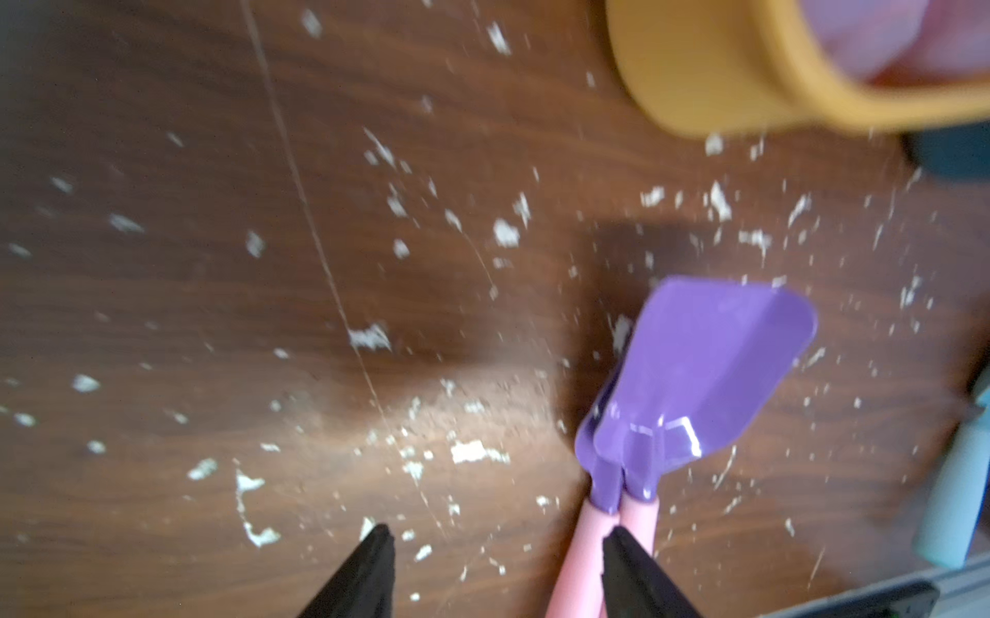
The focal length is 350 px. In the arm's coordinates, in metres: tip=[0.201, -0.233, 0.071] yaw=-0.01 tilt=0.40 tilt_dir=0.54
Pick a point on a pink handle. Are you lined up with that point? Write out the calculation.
Pink handle: pixel (575, 599)
Spot straight below the gripper: (449, 419)
Offset right in the image ≈ 0.053 m
Offset up in the image ≈ -0.089 m
Image right, in the arm's axes = (cos(yaw), sin(yaw)) = (cos(-0.01), sin(-0.01)) = (1.000, -0.010)
Image up, in the arm's axes = (-sin(yaw), cos(yaw)) = (0.010, 1.000)
Move = offset right × image right + offset up × image up = 0.053 × (1.000, -0.010) + (-0.089) × (0.010, 1.000) = (0.052, -0.090) m
New position = tip + move = (0.201, -0.233) + (0.052, -0.090) = (0.253, -0.323) m
Length of the move = √(0.052² + (-0.090)²) = 0.104 m
Lined up (within 0.02 m)? 0.104 ≥ 0.02, so no
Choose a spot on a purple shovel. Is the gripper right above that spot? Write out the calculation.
Purple shovel: pixel (720, 336)
Spot straight below the gripper: (449, 419)
Offset right in the image ≈ 0.103 m
Offset up in the image ≈ 0.033 m
Image right, in the arm's axes = (cos(yaw), sin(yaw)) = (cos(-0.01), sin(-0.01)) = (1.000, -0.010)
Image up, in the arm's axes = (-sin(yaw), cos(yaw)) = (0.010, 1.000)
Move = offset right × image right + offset up × image up = 0.103 × (1.000, -0.010) + 0.033 × (0.010, 1.000) = (0.103, 0.032) m
New position = tip + move = (0.201, -0.233) + (0.103, 0.032) = (0.304, -0.201) m
Length of the move = √(0.103² + 0.032²) = 0.108 m
Lined up (within 0.02 m)? 0.108 ≥ 0.02, so no
